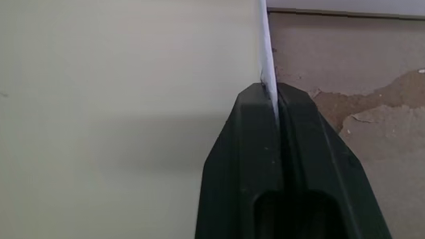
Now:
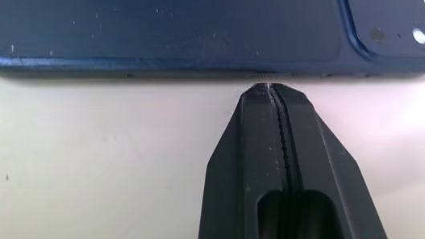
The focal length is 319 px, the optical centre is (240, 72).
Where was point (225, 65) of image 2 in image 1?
out of view
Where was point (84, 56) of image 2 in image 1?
out of view
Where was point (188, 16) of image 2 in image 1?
out of view
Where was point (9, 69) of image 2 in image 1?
out of view
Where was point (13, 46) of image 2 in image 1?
out of view
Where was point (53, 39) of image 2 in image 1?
out of view
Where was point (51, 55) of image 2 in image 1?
out of view
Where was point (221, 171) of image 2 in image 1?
on the gripper
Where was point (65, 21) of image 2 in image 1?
out of view
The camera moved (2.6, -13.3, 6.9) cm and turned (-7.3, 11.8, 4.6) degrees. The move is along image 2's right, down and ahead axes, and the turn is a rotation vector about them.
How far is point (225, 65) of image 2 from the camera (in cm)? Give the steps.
Same point in image 1: out of view, so can't triangulate
Depth: about 9.7 cm
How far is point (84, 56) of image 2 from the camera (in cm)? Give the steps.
Same point in image 1: out of view, so can't triangulate
Depth: about 8.8 cm
